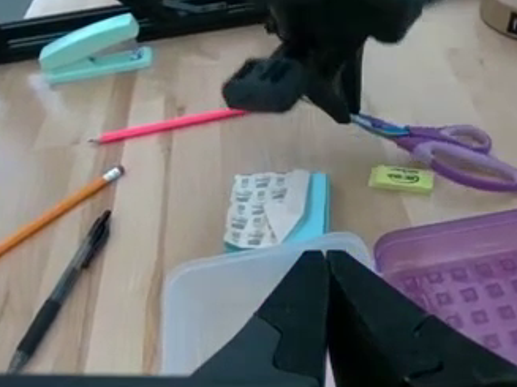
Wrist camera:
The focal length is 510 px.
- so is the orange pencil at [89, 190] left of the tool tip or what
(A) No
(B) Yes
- (B) Yes
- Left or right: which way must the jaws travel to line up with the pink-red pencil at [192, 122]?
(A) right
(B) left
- (B) left
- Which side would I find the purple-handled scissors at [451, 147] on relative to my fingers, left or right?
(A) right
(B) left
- (A) right
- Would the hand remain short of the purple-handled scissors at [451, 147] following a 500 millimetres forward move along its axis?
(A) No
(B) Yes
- (A) No
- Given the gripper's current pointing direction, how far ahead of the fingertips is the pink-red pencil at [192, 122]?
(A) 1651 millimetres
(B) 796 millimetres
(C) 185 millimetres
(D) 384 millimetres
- (D) 384 millimetres
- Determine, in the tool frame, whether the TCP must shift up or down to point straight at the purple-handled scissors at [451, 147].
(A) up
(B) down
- (B) down
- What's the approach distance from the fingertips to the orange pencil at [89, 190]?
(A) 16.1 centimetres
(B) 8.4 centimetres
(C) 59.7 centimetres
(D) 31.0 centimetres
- (D) 31.0 centimetres
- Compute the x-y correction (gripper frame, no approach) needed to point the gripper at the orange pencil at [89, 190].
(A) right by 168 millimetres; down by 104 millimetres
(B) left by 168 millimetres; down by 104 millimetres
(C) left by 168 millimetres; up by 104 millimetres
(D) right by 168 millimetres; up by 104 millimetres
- (B) left by 168 millimetres; down by 104 millimetres
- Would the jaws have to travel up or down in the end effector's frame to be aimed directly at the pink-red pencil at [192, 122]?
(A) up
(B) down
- (B) down
